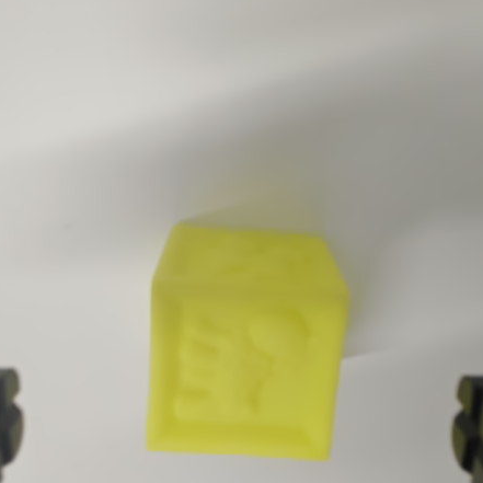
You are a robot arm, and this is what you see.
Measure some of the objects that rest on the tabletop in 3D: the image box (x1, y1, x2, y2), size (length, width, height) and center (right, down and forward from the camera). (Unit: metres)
1. yellow cube block: [148, 225, 348, 460], [0.057, 0.053, 0.056], [0.002, 0.029, 0.179] m

